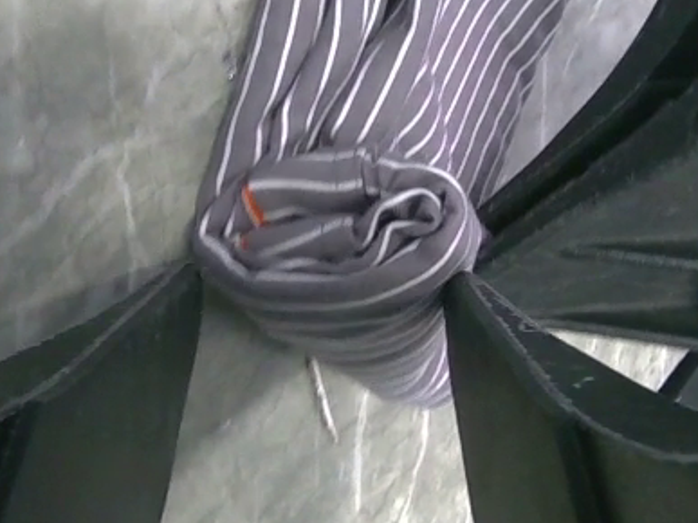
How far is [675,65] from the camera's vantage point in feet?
0.542

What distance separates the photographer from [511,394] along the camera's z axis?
0.090 m

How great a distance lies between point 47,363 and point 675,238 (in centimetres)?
14.1

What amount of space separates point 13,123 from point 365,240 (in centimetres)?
7.2

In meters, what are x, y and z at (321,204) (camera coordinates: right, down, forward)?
(-0.006, -0.012, 0.153)

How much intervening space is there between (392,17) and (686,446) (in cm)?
13.4

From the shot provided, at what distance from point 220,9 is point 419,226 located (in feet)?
0.210

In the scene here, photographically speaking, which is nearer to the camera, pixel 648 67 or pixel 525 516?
pixel 525 516

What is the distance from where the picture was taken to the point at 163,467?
125mm

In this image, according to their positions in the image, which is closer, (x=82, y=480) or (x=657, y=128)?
(x=82, y=480)

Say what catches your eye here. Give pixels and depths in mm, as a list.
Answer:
- tight coil [336, 235]: 150 mm

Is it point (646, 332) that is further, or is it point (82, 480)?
point (646, 332)

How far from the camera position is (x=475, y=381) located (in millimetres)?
113

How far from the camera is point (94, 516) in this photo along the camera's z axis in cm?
9.3

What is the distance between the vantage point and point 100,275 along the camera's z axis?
141 millimetres

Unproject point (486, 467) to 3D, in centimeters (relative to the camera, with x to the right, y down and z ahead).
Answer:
(2.0, 3.0, 10.6)

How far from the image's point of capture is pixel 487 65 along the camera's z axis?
0.206 m

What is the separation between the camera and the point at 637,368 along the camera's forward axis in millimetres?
328
